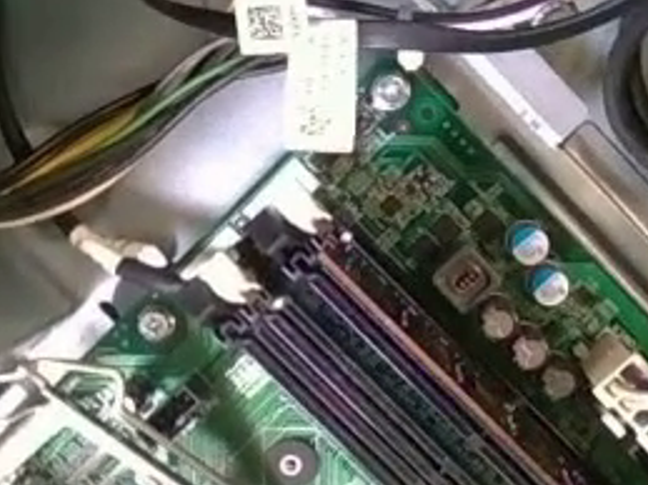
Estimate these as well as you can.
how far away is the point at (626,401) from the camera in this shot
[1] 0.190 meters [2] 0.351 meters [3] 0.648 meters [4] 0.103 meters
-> 1
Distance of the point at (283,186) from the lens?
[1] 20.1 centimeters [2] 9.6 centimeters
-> 1
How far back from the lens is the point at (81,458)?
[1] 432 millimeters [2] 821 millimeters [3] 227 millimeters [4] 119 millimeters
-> 3
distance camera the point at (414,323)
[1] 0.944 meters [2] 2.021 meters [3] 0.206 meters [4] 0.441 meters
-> 3
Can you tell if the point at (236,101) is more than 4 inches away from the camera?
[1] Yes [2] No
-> 1
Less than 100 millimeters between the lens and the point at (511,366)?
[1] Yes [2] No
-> 2
